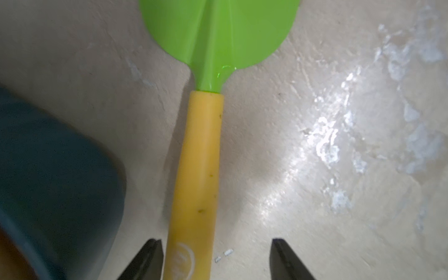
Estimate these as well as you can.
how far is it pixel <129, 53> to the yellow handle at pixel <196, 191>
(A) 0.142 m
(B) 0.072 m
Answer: B
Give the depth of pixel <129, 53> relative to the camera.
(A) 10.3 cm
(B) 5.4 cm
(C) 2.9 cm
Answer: A
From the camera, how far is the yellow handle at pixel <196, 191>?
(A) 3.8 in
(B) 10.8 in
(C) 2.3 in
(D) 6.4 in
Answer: A
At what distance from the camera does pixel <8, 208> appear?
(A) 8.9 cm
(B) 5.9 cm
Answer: B
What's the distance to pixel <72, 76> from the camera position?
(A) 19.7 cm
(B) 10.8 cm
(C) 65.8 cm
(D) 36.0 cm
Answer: B
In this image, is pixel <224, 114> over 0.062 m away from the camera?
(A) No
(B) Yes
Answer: B
